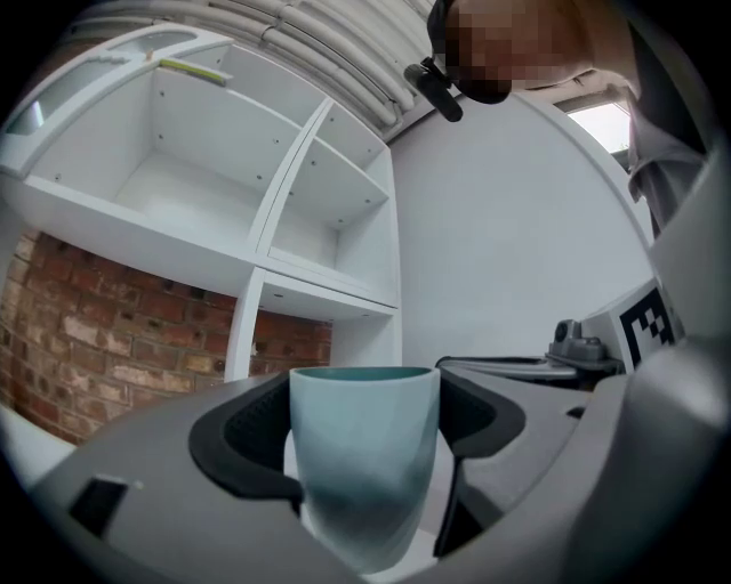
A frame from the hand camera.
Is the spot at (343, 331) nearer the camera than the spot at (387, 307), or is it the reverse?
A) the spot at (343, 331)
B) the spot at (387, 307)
B)
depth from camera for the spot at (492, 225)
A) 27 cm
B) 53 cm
B)
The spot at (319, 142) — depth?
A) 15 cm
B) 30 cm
B)
